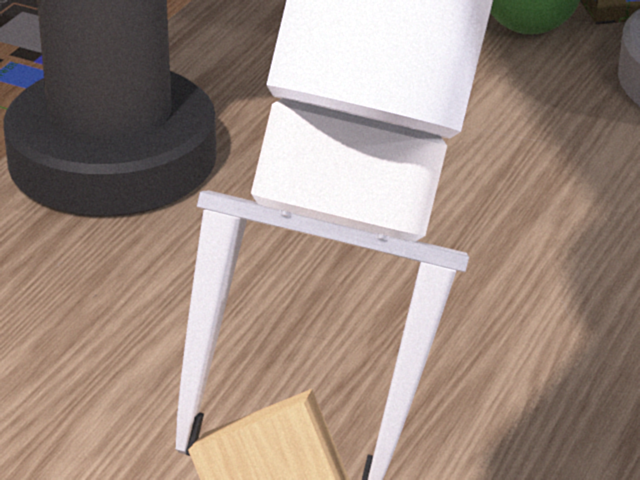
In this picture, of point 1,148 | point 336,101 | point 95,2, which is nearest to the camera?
point 336,101

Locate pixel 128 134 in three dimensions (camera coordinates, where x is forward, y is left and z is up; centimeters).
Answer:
(101.2, 10.7, 5.9)

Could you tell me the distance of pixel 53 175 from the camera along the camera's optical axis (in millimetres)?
1001

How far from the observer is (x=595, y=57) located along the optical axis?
1169mm

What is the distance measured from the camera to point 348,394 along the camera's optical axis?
89.0cm

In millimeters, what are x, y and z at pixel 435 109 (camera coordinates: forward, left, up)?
(600, -38, 43)

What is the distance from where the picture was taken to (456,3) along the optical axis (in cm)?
59.7

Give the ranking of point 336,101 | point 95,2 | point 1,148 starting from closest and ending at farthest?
point 336,101 < point 95,2 < point 1,148

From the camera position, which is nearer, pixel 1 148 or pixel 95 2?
pixel 95 2

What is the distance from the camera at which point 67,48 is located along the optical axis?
38.67 inches

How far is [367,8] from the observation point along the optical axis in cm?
59.1

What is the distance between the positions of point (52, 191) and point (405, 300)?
21.0cm

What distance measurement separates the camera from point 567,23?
120.6 cm

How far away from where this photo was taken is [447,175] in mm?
1052

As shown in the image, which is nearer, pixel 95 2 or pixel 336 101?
pixel 336 101

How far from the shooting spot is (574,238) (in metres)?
1.001

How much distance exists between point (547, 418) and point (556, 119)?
0.281 meters

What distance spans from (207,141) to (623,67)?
0.275 m

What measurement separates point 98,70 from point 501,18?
1.010 feet

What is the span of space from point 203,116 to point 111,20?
94 millimetres

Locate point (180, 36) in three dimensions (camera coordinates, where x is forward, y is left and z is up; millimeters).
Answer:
(1187, 92, 134)

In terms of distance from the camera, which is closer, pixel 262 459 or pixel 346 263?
pixel 262 459

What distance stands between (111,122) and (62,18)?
0.219ft
